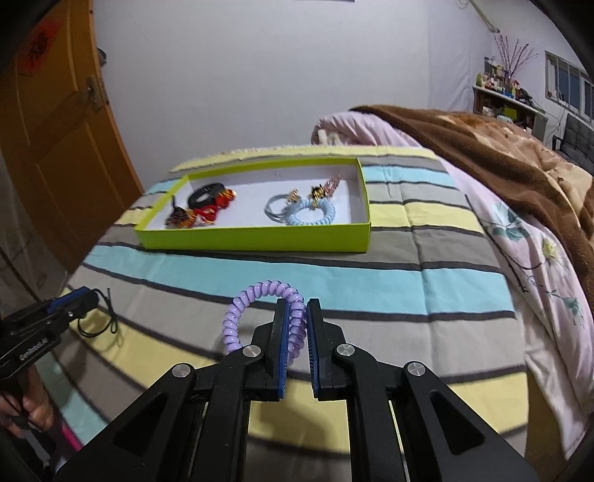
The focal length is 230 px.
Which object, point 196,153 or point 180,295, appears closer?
point 180,295

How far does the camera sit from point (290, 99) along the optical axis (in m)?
1.10

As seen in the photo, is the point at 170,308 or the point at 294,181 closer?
the point at 170,308

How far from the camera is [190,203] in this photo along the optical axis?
0.29 metres

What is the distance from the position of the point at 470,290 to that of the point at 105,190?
132.5cm

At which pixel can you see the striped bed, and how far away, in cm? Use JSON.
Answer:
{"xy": [371, 282], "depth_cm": 18.1}

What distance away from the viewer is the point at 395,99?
1216mm

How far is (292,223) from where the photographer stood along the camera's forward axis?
0.793ft

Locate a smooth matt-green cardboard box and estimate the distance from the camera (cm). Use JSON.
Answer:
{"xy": [260, 237], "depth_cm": 21.0}

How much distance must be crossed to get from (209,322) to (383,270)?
6.04 inches

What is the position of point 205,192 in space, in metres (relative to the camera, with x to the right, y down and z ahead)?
(-0.136, -0.086, 0.323)

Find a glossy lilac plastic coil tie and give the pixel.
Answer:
(260, 315)

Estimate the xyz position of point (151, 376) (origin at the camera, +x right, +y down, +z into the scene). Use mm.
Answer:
(-118, 105, 138)

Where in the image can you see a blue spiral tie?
(315,217)

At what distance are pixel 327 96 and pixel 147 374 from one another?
145.4 centimetres

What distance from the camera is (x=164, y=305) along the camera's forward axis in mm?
191

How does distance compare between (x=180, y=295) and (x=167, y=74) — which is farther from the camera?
(x=167, y=74)

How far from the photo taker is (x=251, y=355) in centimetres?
7.2

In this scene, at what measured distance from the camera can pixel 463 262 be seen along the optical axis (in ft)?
0.56

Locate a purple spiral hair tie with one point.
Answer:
(256,297)

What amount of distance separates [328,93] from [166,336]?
1.42 m

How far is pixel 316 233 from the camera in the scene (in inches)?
7.69
